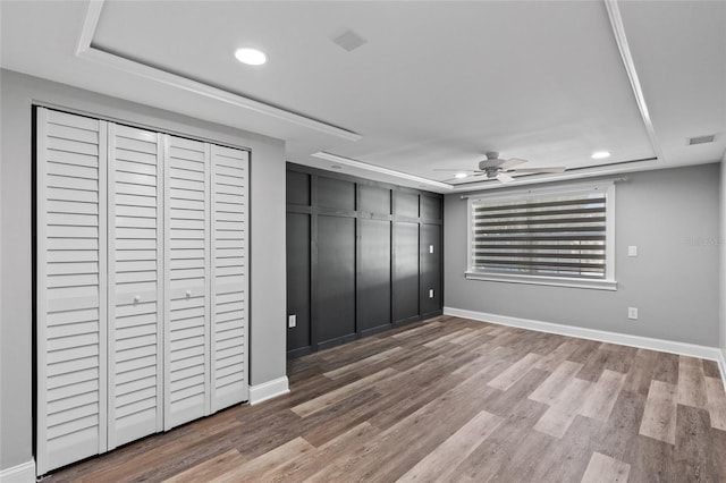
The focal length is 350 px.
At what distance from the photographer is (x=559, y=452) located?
2.20m

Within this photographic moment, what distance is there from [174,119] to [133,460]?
87.3 inches

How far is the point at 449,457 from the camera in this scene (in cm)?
216

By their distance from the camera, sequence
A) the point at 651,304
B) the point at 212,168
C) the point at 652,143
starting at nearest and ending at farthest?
the point at 212,168 → the point at 652,143 → the point at 651,304

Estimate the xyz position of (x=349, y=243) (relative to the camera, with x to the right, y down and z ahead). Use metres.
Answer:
(-0.17, 0.02, 4.64)

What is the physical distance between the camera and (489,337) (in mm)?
4820

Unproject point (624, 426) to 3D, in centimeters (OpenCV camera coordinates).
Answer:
(188, 133, 249)

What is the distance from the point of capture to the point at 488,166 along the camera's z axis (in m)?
3.63

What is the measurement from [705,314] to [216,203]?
527cm

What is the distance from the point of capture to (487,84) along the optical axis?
208 cm

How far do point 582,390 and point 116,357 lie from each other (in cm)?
368

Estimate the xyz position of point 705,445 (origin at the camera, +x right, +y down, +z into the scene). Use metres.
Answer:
(2.23, 1.33, 2.27)

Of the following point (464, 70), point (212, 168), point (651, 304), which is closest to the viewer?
point (464, 70)

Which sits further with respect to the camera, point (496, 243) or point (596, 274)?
point (496, 243)

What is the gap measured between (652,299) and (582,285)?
2.47 feet

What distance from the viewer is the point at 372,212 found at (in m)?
4.96

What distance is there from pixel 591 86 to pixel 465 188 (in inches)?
141

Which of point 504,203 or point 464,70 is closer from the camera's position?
point 464,70

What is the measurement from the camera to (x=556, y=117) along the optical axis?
103 inches

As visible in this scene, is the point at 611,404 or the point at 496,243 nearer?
the point at 611,404

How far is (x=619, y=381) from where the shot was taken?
330cm

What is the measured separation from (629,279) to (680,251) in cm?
61

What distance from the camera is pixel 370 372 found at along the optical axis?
3.53 metres
